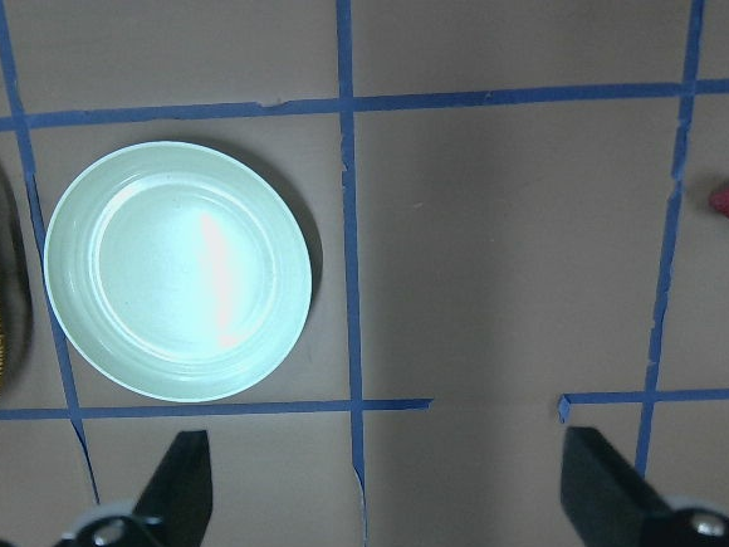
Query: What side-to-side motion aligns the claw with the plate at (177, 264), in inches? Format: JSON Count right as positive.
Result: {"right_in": -5.7}
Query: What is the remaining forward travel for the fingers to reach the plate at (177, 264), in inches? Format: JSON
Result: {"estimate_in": 11.6}
